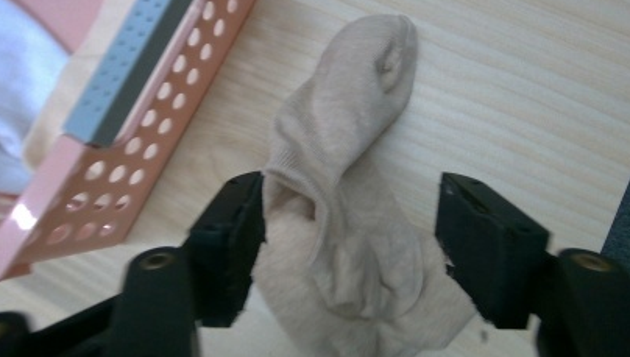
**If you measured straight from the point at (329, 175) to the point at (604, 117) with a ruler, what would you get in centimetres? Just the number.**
15.6

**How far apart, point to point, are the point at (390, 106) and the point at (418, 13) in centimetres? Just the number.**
6.4

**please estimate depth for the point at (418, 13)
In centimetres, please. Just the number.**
19.5

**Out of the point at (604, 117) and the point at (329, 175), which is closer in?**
point at (329, 175)

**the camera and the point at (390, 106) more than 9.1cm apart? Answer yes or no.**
Yes.

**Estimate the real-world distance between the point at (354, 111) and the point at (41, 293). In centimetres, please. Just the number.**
20.6

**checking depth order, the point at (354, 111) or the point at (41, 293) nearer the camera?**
point at (354, 111)

